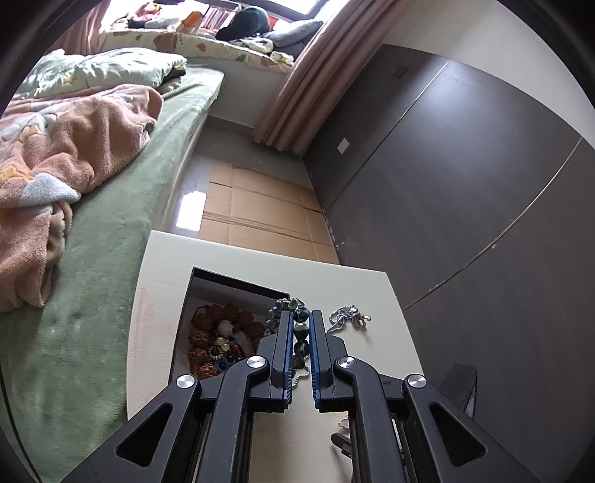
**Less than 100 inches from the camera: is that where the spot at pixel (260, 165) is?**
yes

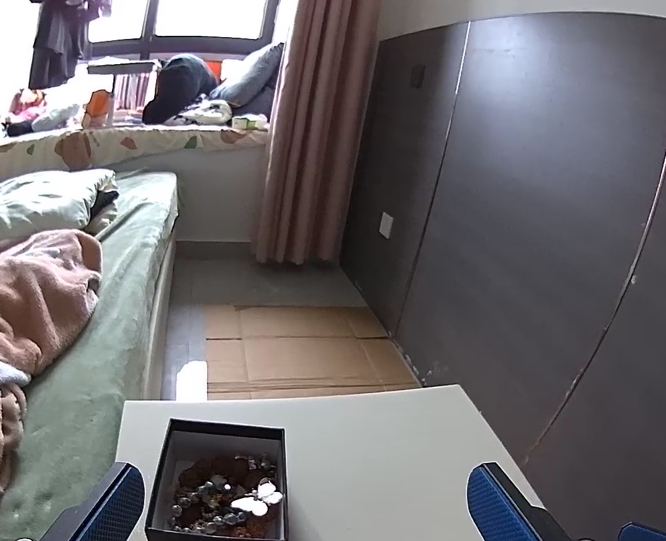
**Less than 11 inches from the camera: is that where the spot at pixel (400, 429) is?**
no

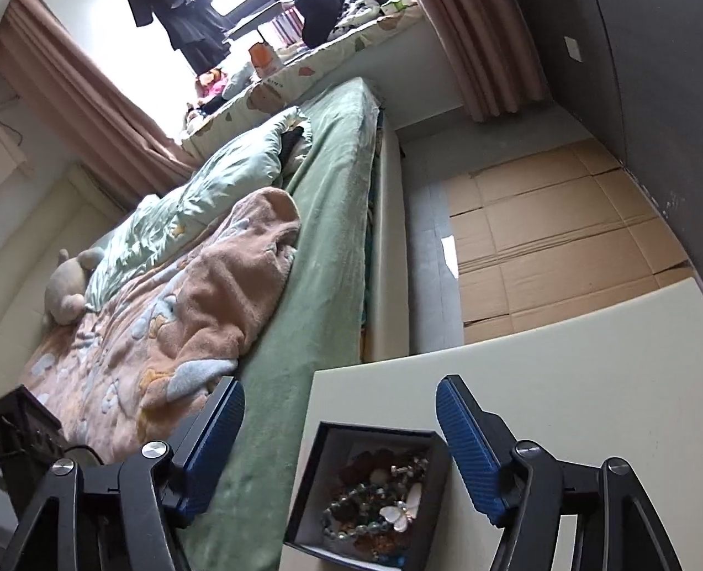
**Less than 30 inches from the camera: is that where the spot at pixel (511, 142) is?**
no

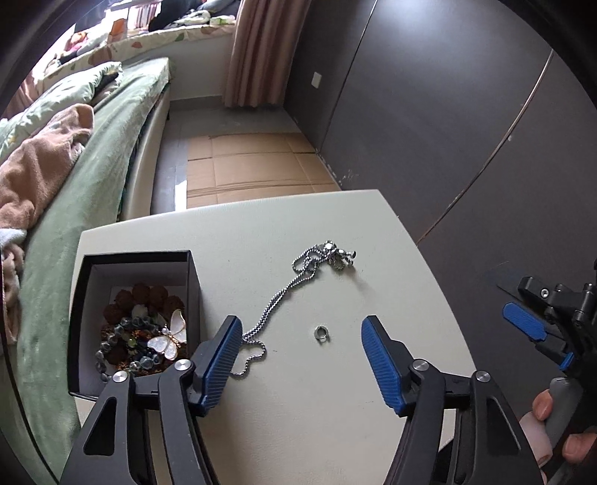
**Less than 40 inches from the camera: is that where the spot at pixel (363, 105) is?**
yes

